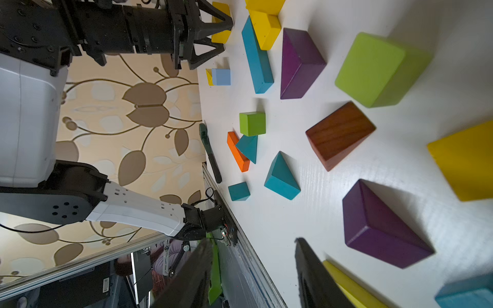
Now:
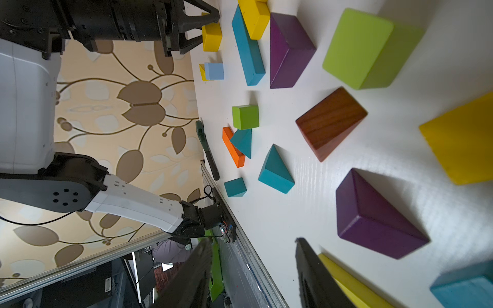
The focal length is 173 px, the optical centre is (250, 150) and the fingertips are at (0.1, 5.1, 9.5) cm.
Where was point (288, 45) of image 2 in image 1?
[300, 60]
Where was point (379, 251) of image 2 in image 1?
[385, 260]
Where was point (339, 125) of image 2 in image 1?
[348, 138]
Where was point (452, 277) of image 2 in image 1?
[456, 288]
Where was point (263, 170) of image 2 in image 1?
[269, 176]
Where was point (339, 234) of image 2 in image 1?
[346, 243]
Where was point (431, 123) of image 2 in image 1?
[439, 143]
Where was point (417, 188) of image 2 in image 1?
[423, 201]
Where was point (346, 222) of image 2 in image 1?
[354, 231]
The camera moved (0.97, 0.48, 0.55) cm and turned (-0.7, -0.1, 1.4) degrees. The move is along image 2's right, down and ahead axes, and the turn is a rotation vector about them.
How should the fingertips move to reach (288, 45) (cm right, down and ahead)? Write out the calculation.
In image 1: (300, 60)
Lens distortion: small
Corrected for the turn = (300, 60) rotated by (0.7, 0.1, -1.4) degrees = (298, 56)
Parallax in y = 56 - 45 = 11 px
Pixels from centre = 56 - 150 = -94 px
Depth = (focal length * move down - pixels from centre * move ahead) / parallax = (173 * 0.48 - (-94) * 0.55) / 11 = (83.04 - (-51.7)) / 11 = 134.74 / 11 = 12.2 cm
Right of the camera ~ 2.7 cm
Down from the camera ~ -6.9 cm
Offset = (right, down, depth) - fingertips = (2.7, -6.9, 12.2) - (0.1, 5.1, 9.5) = (2.6, -12.0, 2.7) cm
If I closed now, would that point be between the fingertips? no
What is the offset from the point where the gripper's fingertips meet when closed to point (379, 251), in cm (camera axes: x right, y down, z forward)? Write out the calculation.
In image 1: (385, 260)
Lens distortion: small
Corrected for the turn = (385, 260) rotated by (0.7, 0.1, -1.4) degrees = (387, 254)
Parallax in x = 387 - 379 = 8 px, too small to triangulate
Depth ~ 11.6 cm
Right of the camera ~ 8.6 cm
Down from the camera ~ 6.3 cm
Offset = (right, down, depth) - fingertips = (8.6, 6.3, 11.6) - (0.1, 5.1, 9.5) = (8.5, 1.2, 2.1) cm
If I closed now, would that point be between the fingertips? no
